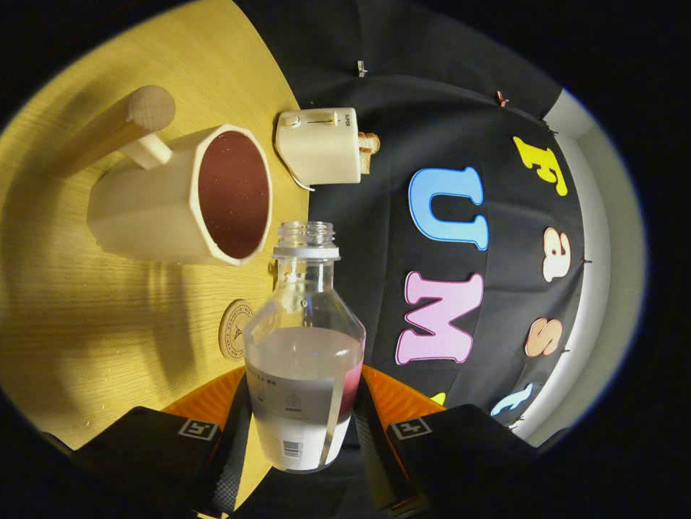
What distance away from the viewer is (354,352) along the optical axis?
0.097 metres

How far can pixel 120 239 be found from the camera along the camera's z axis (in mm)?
82

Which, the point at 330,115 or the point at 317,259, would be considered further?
the point at 330,115

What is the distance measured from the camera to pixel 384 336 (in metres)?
0.733

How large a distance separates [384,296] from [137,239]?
71.0 centimetres

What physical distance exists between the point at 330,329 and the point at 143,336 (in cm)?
15.2

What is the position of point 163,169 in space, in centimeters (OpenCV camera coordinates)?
(-7.0, -4.4, 6.7)

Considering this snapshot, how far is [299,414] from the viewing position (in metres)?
0.085

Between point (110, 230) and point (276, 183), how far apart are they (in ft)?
1.311

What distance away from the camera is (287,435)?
0.086 metres

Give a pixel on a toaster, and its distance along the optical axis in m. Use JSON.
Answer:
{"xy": [319, 146], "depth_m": 0.385}

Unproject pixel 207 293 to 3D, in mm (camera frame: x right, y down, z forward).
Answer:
(-143, 40, 214)

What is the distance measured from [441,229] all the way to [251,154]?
73.1 cm

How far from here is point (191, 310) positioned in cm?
18.5

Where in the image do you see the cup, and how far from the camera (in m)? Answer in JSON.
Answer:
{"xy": [186, 198], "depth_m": 0.067}

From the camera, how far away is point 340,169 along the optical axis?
472mm

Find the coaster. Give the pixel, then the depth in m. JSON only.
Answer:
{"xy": [233, 329], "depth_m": 0.242}

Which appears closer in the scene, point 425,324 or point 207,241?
point 207,241

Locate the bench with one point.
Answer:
(56, 317)

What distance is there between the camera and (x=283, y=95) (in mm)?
444

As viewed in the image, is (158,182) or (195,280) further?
(195,280)

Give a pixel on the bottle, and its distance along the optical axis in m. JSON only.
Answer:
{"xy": [304, 346], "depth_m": 0.089}
